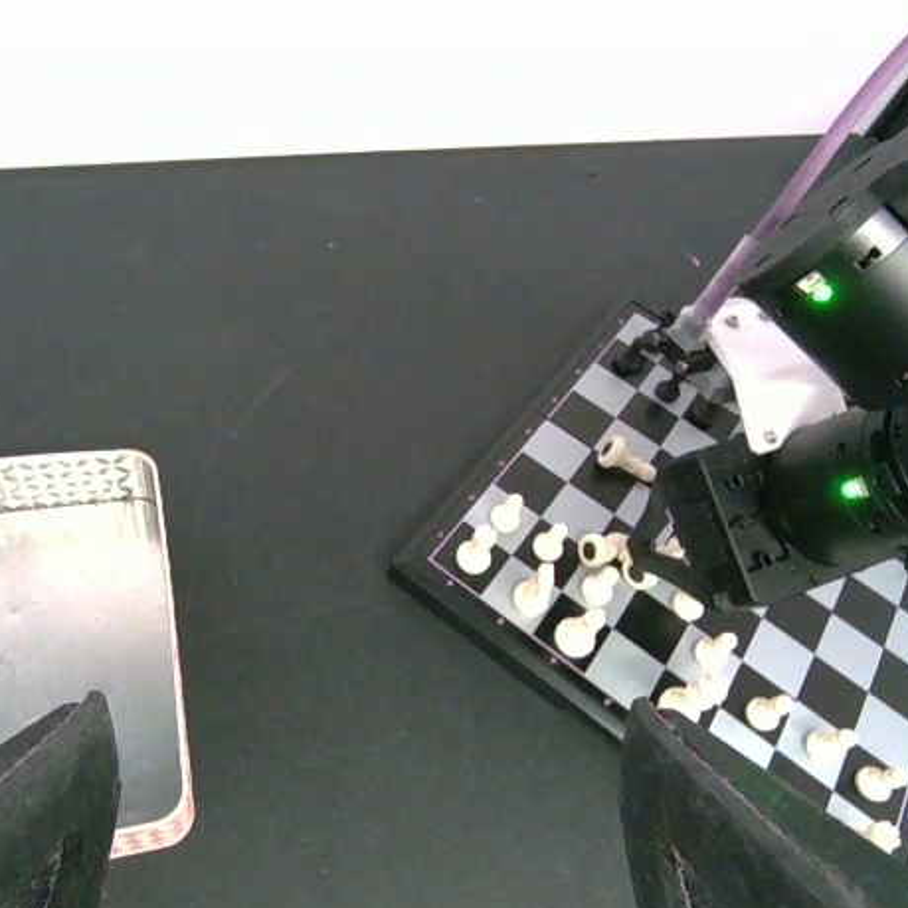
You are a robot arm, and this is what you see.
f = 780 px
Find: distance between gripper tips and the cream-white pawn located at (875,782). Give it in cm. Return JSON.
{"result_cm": 38.1}
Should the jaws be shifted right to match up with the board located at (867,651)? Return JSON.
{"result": true}
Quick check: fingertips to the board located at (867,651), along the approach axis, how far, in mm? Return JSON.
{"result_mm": 265}
